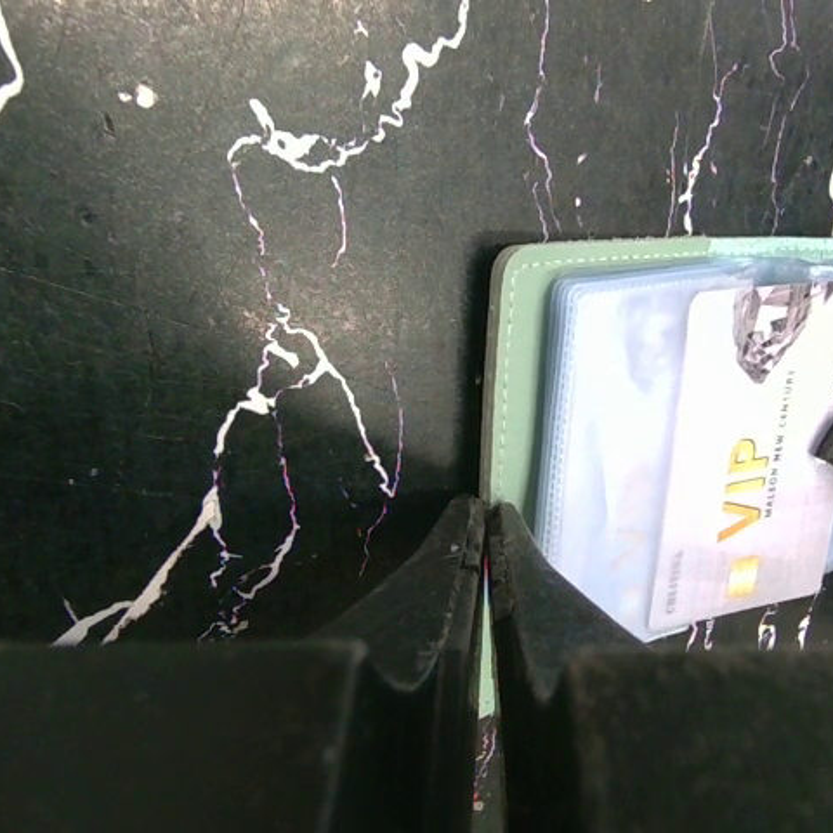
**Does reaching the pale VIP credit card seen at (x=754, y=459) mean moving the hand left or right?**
Right, no doubt.

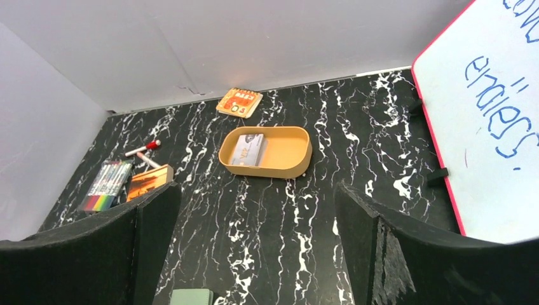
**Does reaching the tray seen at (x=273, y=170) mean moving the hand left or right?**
Right, no doubt.

